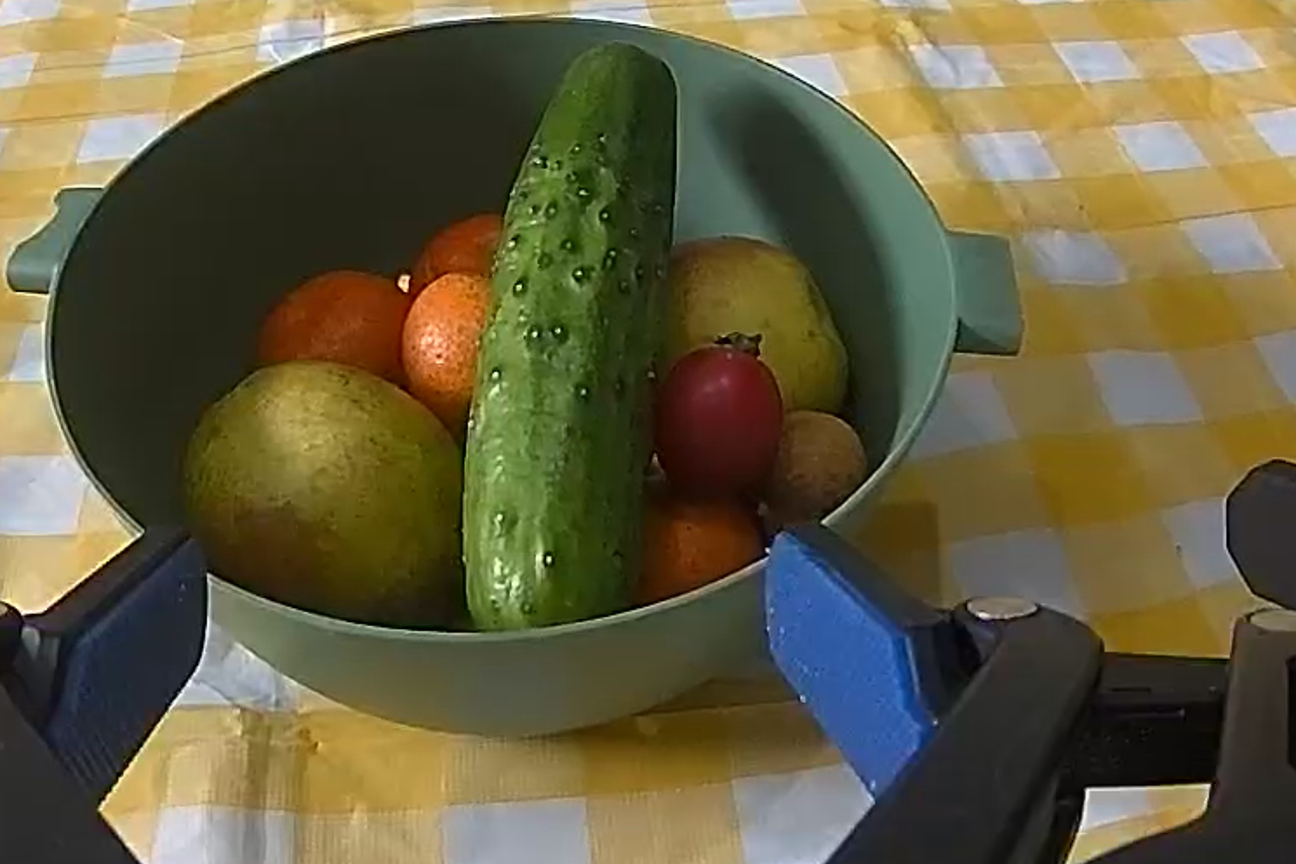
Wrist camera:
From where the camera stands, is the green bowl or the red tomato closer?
red tomato

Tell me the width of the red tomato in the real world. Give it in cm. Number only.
2.7

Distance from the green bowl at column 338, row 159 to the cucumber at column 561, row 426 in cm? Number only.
13.5

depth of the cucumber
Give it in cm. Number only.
24.1

